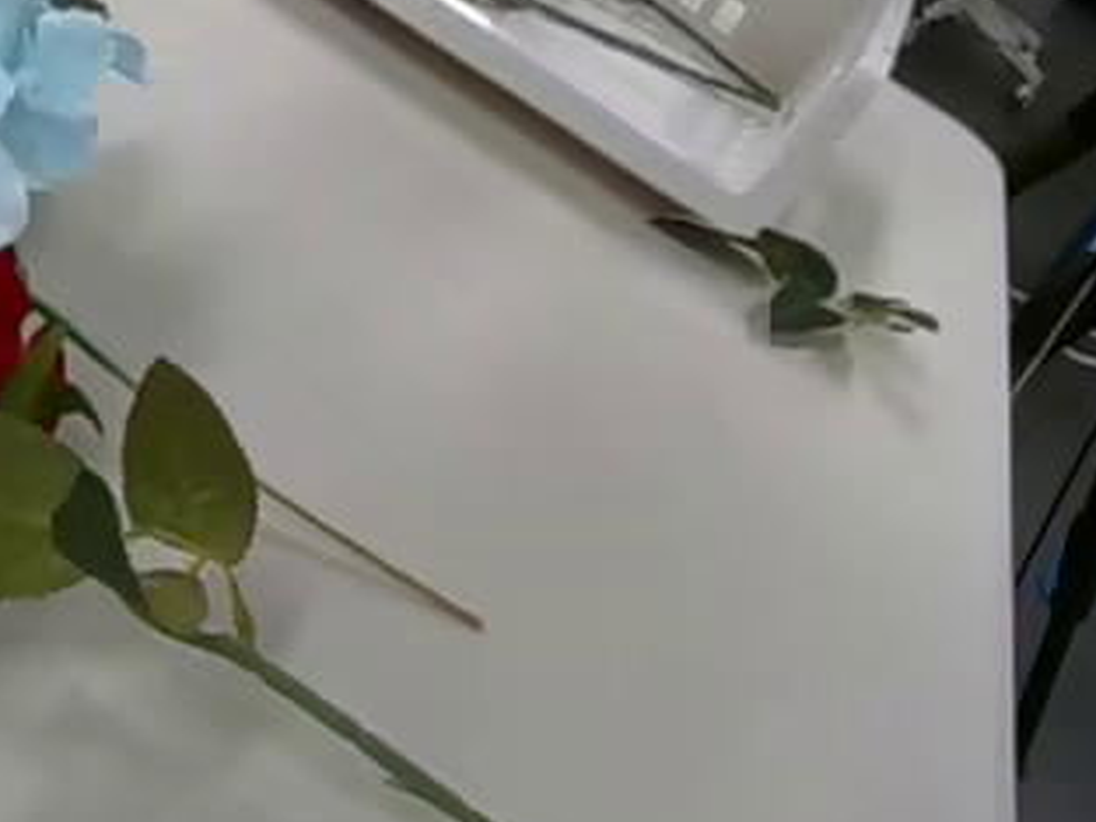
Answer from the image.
the green leaf at (180, 456), width
Options: 56 millimeters | 31 millimeters
=> 31 millimeters
What's the z-distance of the stem at (327, 715) from the camera?
Options: 352 millimeters | 702 millimeters
=> 352 millimeters
